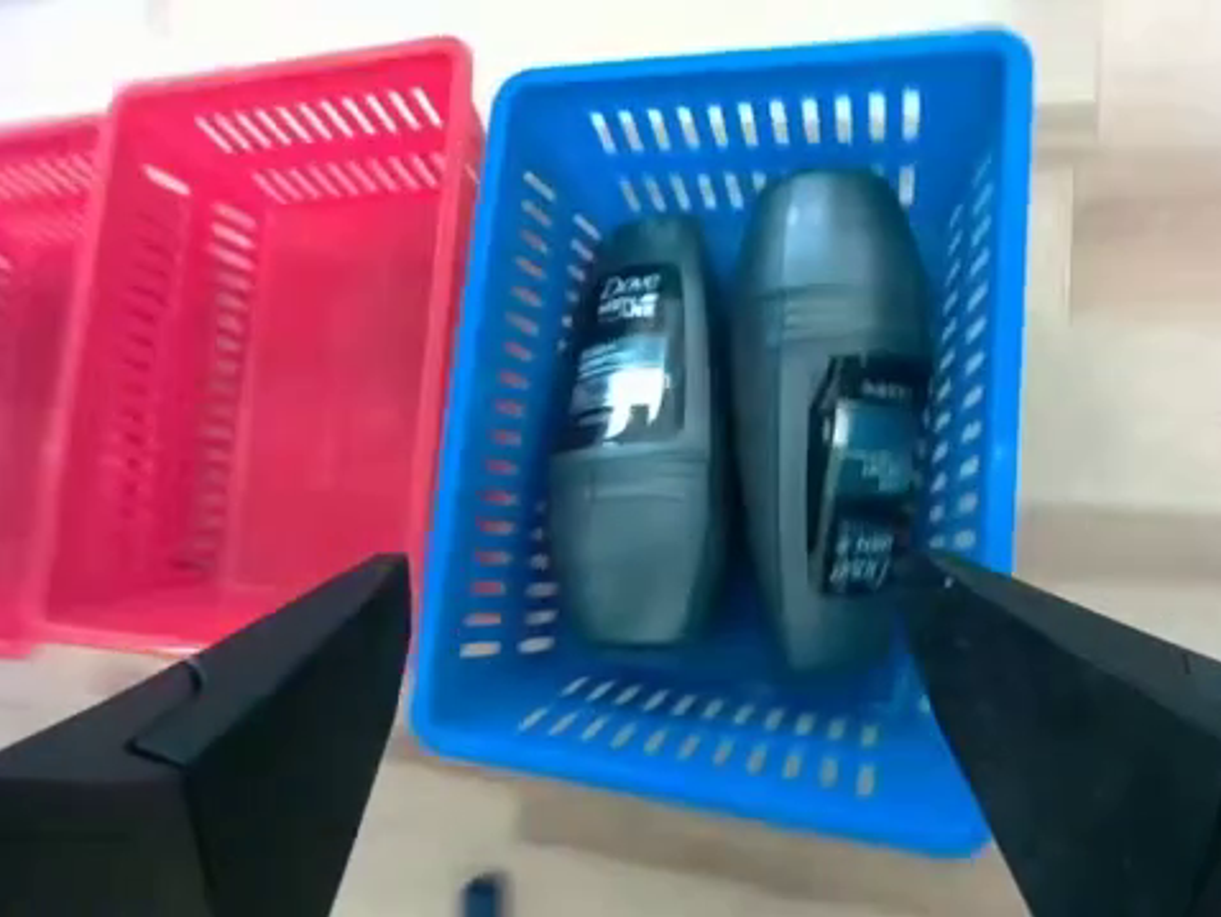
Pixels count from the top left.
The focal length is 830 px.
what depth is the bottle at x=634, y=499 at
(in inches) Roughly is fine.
Close to 7 inches.

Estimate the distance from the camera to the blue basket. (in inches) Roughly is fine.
Roughly 8 inches.

